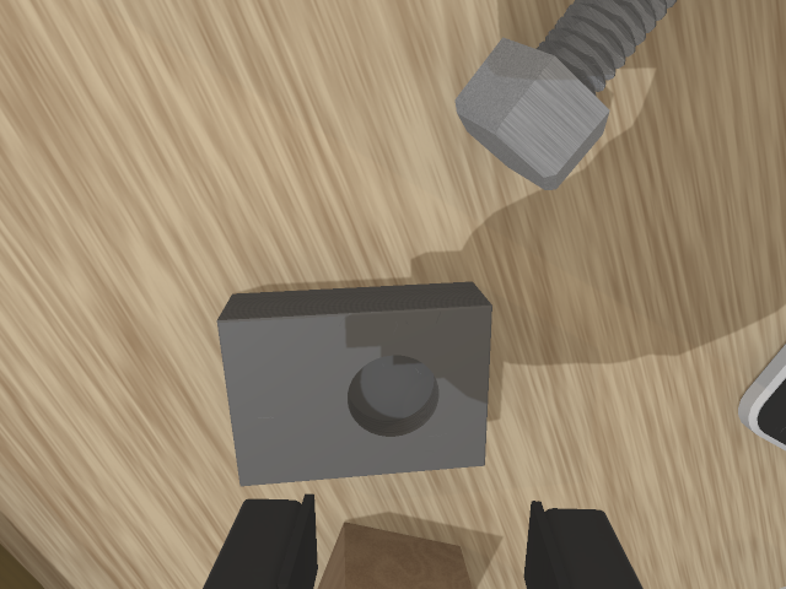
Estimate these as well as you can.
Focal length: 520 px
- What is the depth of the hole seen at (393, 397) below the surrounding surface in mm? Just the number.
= 8
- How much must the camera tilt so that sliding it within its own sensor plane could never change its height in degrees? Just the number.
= 20
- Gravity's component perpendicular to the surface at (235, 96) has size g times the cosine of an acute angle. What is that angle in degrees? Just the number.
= 0
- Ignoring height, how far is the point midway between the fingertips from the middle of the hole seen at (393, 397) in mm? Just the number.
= 7
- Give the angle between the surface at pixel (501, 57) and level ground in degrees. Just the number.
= 60
